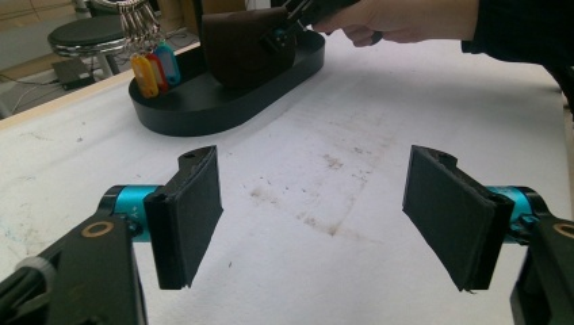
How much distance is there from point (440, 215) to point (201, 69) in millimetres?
402

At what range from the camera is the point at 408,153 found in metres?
0.274

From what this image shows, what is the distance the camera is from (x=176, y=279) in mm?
77

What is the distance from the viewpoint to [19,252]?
202mm

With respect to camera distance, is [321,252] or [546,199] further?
[546,199]

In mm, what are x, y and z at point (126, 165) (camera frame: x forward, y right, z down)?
(270, -148, 3)

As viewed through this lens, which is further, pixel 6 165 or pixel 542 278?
pixel 6 165

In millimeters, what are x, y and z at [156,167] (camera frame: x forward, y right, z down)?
(268, -119, 4)

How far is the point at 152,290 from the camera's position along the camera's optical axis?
17.9cm

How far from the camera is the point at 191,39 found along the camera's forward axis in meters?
2.410

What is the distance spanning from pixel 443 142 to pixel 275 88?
188 millimetres

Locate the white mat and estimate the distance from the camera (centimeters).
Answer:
[378,122], 31.4 centimeters

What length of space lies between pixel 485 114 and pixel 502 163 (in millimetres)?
87

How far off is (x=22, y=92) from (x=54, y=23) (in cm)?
59.6

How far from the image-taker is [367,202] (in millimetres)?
230

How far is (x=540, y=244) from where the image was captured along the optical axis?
6.4 cm

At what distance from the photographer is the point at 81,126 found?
0.323 metres

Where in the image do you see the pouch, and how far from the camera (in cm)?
[247, 44], 32.8 cm

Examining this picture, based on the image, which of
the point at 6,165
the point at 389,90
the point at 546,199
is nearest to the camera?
the point at 546,199
